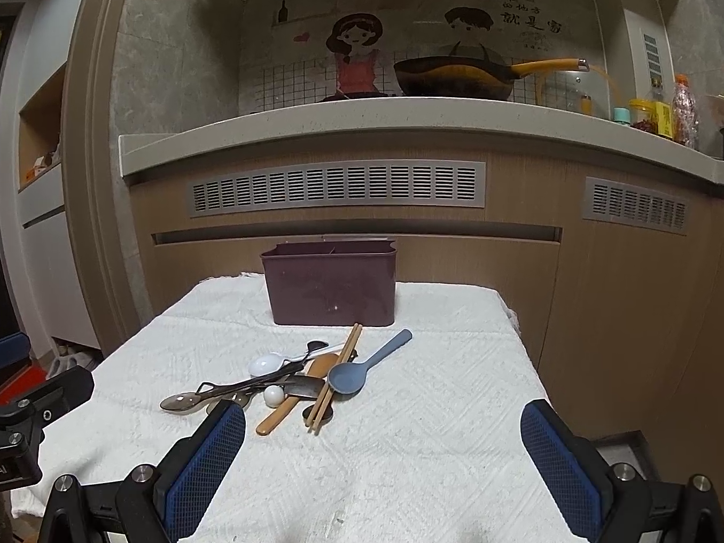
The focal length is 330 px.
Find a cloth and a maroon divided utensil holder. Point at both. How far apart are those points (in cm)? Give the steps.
Cloth: pixel (418, 503), depth ≈ 20.8 cm
Maroon divided utensil holder: pixel (318, 283), depth ≈ 43.8 cm
Difference across the image ≈ 20.7 cm
Depth difference = 43.8 − 20.8 = 23.0 cm
Straight-line distance = √(difference across the image² + depth difference²) = √(20.7² + 23.0²) = 30.9 cm
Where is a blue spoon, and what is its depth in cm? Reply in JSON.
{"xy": [347, 377], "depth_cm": 33.6}
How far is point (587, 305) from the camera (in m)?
0.574
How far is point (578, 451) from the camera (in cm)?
7.4
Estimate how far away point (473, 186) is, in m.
0.523
